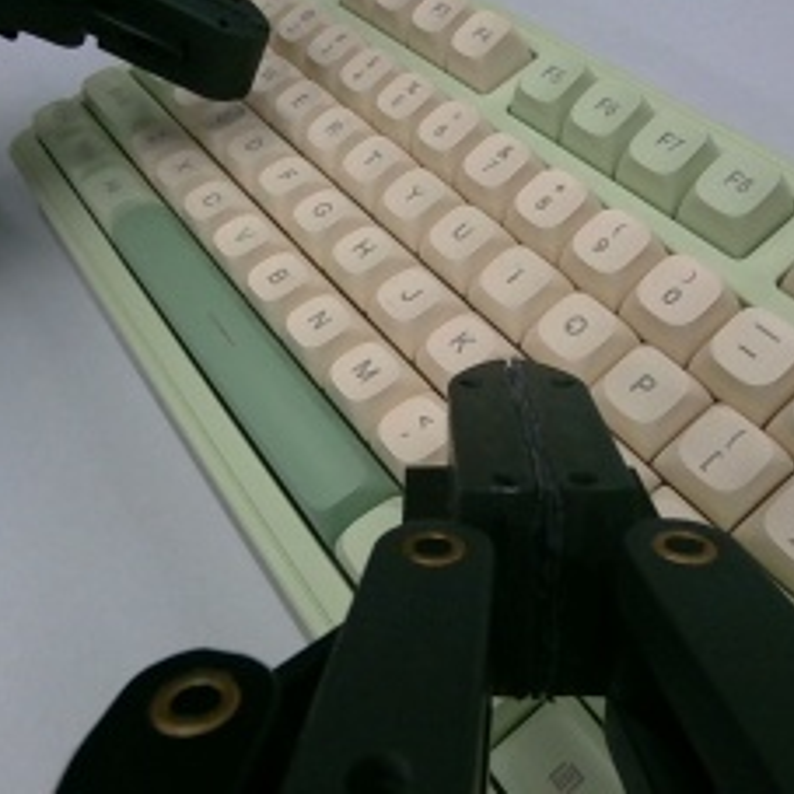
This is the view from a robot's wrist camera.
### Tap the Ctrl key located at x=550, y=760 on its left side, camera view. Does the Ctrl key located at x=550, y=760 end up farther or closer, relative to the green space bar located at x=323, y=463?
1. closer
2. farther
2

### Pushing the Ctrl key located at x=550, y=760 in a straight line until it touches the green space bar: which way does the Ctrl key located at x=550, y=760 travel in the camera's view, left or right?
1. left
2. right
1

